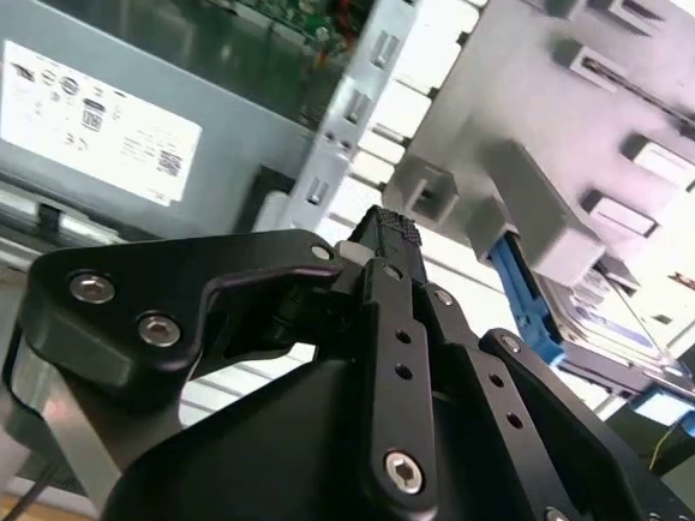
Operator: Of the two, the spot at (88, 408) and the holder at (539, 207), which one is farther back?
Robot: Between the spot at (88, 408) and the holder at (539, 207), the more distant from the lens is the holder at (539, 207).
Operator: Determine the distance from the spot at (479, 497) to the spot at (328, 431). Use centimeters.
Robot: The segment joining the spot at (479, 497) and the spot at (328, 431) has a length of 2.5 cm.
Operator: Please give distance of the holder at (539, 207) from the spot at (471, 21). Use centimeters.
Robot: As the crow flies, the holder at (539, 207) to the spot at (471, 21) is 13.8 cm.
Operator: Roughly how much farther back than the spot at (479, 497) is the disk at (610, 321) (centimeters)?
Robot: Relative to the spot at (479, 497), the disk at (610, 321) is further back by 21.7 cm.
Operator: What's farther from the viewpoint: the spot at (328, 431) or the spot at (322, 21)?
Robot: For the spot at (328, 431) versus the spot at (322, 21), the deeper object is the spot at (322, 21).
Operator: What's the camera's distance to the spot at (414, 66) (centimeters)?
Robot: The distance between the lens and the spot at (414, 66) is 32.6 cm.
